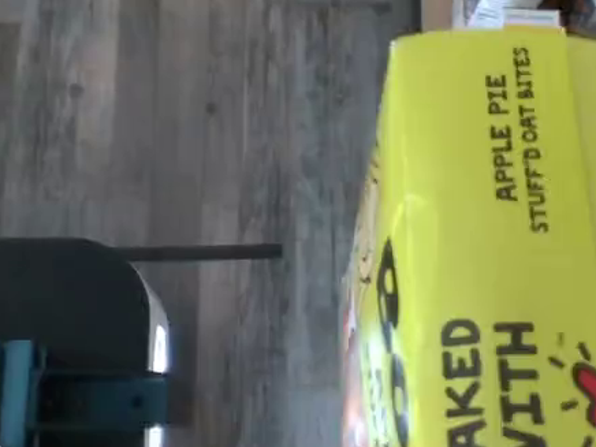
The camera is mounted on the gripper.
Locate a wood floor with one point. Write 'absent' for anything that's not in the picture. <120, 99>
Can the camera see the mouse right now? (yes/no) No.
How much is the distance from the surface at <85, 237> to the surface at <268, 409>? Use a full sentence. The distance of the surface at <85, 237> from the surface at <268, 409> is about 31.1 cm.
